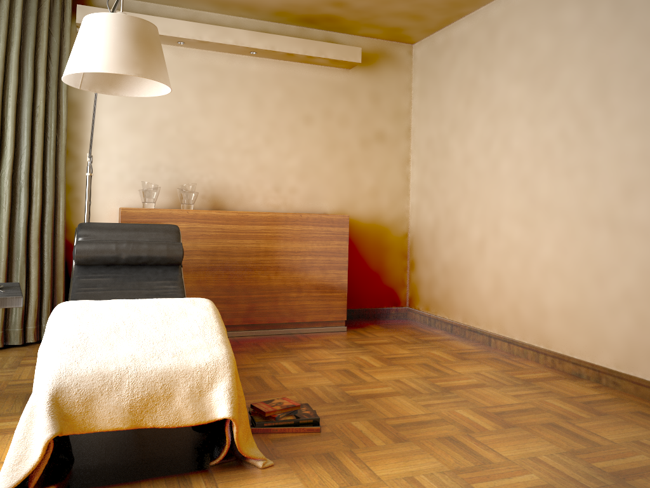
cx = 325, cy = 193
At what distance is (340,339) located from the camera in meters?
4.02

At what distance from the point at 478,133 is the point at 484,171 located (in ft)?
0.97

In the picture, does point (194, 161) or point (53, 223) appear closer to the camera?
point (53, 223)

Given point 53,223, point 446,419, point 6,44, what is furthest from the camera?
point 53,223

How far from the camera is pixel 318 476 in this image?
6.10 ft

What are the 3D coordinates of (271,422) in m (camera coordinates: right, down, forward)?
(-0.21, 0.92, 2.24)

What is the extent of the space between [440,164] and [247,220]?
5.49 ft

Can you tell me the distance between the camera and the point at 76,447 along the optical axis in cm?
204

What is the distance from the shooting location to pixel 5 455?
77.1 inches

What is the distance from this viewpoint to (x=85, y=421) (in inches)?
67.1

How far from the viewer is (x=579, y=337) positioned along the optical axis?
10.5ft

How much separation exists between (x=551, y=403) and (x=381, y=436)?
0.99 metres

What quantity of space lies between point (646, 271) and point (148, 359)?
2426 mm

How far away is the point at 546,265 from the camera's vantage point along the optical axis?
3475 millimetres

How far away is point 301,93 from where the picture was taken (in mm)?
4718

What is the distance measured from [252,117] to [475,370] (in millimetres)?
2557

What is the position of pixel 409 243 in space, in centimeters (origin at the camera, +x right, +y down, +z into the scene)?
(76, 45, 504)

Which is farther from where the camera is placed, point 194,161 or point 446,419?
point 194,161

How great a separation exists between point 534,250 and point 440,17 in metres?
1.99

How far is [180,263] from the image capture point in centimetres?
316

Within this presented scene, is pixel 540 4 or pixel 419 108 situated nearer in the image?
pixel 540 4

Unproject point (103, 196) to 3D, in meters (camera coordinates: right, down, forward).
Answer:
(-1.63, 0.02, 4.13)

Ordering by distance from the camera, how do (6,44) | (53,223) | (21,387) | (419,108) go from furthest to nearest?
(419,108)
(53,223)
(6,44)
(21,387)
